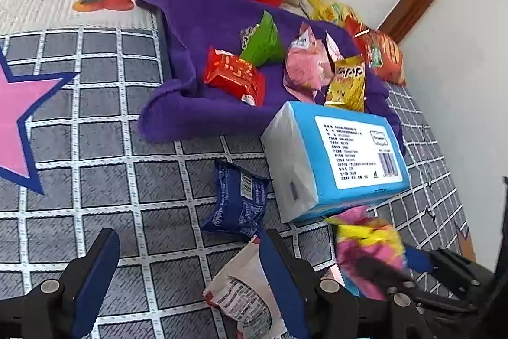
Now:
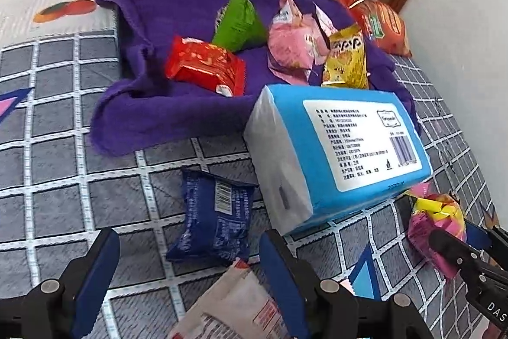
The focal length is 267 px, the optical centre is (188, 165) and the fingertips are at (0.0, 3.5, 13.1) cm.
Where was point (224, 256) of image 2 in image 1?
[245, 233]
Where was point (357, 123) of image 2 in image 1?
[354, 139]
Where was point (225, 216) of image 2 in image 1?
[248, 200]
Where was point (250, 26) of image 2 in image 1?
[272, 47]
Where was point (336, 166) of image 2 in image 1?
[336, 169]
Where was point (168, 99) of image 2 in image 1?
[211, 102]
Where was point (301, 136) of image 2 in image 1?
[312, 144]
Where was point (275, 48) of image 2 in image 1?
[291, 69]
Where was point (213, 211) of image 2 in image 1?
[239, 195]
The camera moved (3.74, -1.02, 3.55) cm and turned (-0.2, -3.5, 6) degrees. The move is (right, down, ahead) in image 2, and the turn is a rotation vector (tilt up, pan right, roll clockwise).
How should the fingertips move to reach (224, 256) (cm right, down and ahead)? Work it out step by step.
Match in image 1: (245, 233)
Lens distortion: small
Without the rotation = (245, 233) rotated by (0.2, 3.5, -6) degrees = (269, 226)
Disparity in x = 269 - 224 = 45 px
Pixels from centre = 269 - 188 = 81 px
Depth = (focal length · move right - pixels from centre · move ahead) / disparity = (267 · 3.74 - 81 · 3.55) / 45 = (998.58 - 287.55) / 45 = 711.03 / 45 = 15.8 cm
Right of the camera ≈ 2.2 cm
Down from the camera ≈ 5.7 cm
Offset = (right, down, depth) - fingertips = (2.2, 5.7, 15.8) - (0.0, 3.5, 13.1) = (2.2, 2.2, 2.7) cm
Would closing now pinch that exact spot? no
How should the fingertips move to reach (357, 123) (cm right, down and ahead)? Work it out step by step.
Match in image 1: (354, 139)
Lens distortion: too large to triangulate
Depth by eye ≈ 15.7 cm
Right of the camera ≈ 11.7 cm
Down from the camera ≈ -2.9 cm
Offset = (right, down, depth) - fingertips = (11.7, -2.9, 15.7) - (0.0, 3.5, 13.1) = (11.7, -6.4, 2.6) cm
Would closing now pinch that exact spot? no
